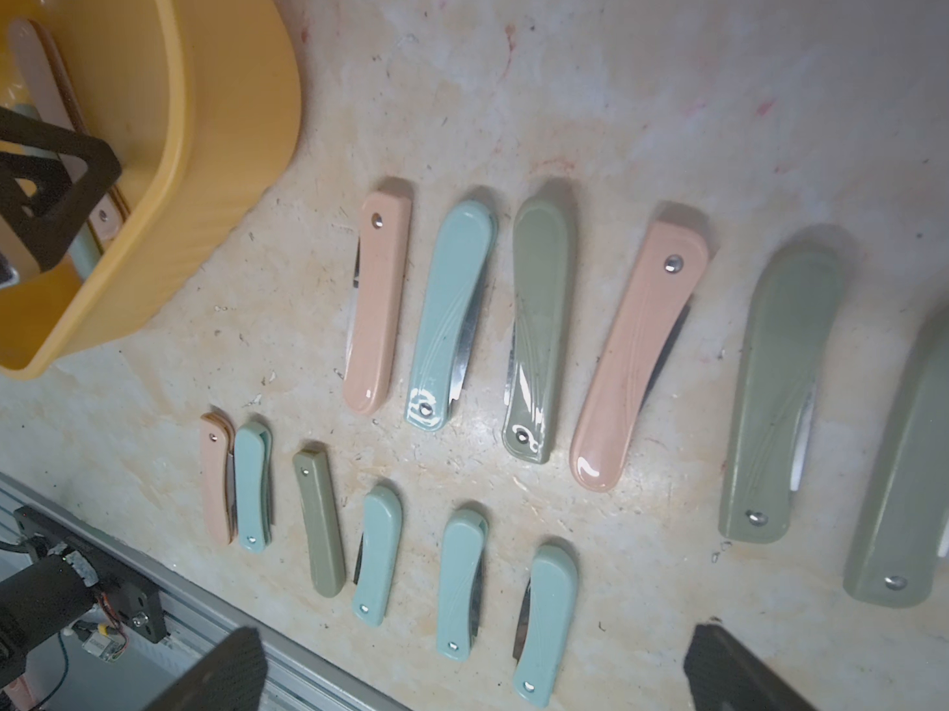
Query: Give the true size of the teal knife near (x=469, y=228) along its longest axis. (Unit: inches)
Result: 3.8
Query: Along the viewing direction, how far away is the teal knife near (x=469, y=228)? (Unit: inches)
Result: 6.7
Query: Is the teal knife near (x=469, y=228)'s width under 2 inches? Yes or no?
Result: Yes.
